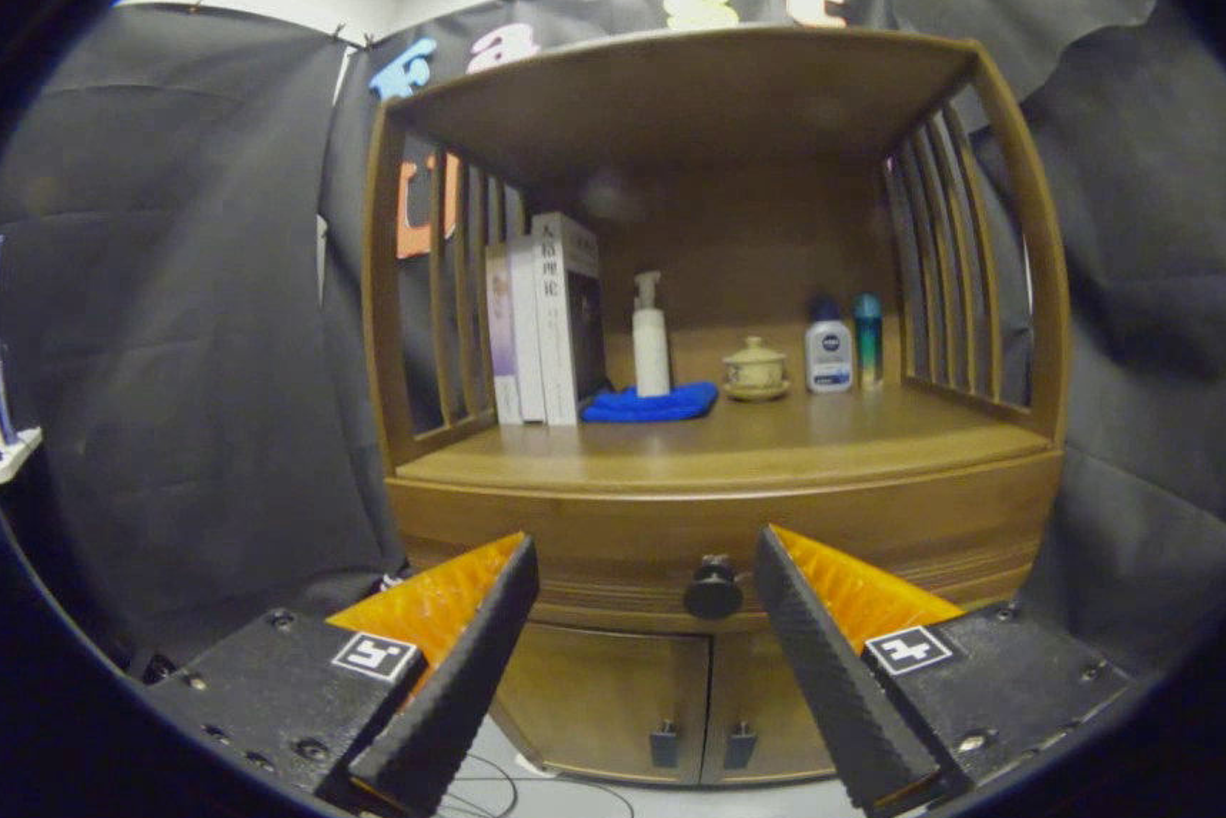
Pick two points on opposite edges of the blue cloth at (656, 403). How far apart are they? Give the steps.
True span ~ 14.8 cm
Opposite edges: (585, 411), (715, 398)
Span in the image = sqrt((715 - 585)**2 + (411 - 398)**2) = 131 px
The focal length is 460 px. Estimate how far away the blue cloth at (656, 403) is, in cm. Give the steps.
Depth = focal length * true span / span in the image = 460 * 14.8 / 131 = 52.0 cm
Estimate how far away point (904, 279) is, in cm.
55.3
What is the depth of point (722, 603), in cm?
23.8
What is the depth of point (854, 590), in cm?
9.4
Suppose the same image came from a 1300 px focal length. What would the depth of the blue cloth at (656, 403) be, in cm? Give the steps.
Depth = focal length * true span / span in the image = 1300 * 14.8 / 131 = 146.9 cm
